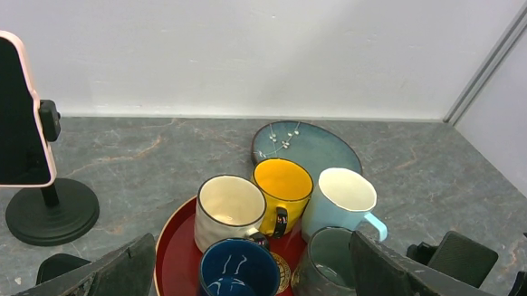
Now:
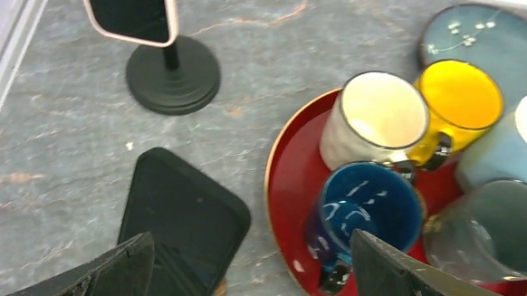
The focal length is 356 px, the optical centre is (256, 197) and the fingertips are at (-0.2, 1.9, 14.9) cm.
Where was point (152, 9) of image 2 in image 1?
[32, 159]
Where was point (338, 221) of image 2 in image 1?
[225, 295]
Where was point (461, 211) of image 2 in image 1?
[308, 259]
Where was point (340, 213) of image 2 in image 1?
[224, 288]
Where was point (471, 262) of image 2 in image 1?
[329, 295]
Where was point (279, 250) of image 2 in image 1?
out of view
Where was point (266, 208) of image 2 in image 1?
out of view
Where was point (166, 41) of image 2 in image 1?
[47, 181]
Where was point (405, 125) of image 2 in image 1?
[250, 207]
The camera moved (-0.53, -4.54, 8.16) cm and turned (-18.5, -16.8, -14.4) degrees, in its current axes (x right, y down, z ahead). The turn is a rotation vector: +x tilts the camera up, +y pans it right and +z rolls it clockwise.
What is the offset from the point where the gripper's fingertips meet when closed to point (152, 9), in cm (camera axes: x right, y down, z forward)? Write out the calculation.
Match in image 1: (32, 159)
Lens distortion: small, but the point shifts too little to triangulate reliably
Estimated depth ≈ 28.0 cm
Right of the camera ≈ -8.2 cm
Down from the camera ≈ -15.0 cm
From the fingertips = (right, down, depth) − fingertips = (-8.2, -15.0, 28.0) − (-0.2, 1.9, 14.9) = (-8.0, -16.9, 13.1) cm
Between the fingers? no
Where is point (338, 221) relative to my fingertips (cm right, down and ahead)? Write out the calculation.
Match in image 1: (225, 295)
Lens distortion: small
Corrected for the turn = (225, 295) rotated by (18.5, 16.8, 14.4) degrees = (321, 181)
Shift in y = 181 − 221 = -40 px
Pixels from centre = 181 − 197 = -16 px
Depth = (focal length × move down − pixels from centre × move ahead) ÷ shift = (356 × (-4.54) − (-16) × 8.16) ÷ (-40) = (-1616.24 − (-130.56)) ÷ (-40) = -1485.68 ÷ (-40) = 37.1 cm
Right of the camera = (x − centre x) × depth ÷ focal length = (338 − 256) × 37.1 ÷ 356 = 8.5 cm
Down from the camera = (y − centre y) × depth ÷ focal length = (221 − 197) × 37.1 ÷ 356 = 2.5 cm
From the fingertips = (right, down, depth) − fingertips = (8.5, 2.5, 37.1) − (-0.2, 1.9, 14.9) = (8.7, 0.6, 22.2) cm
Between the fingers? no
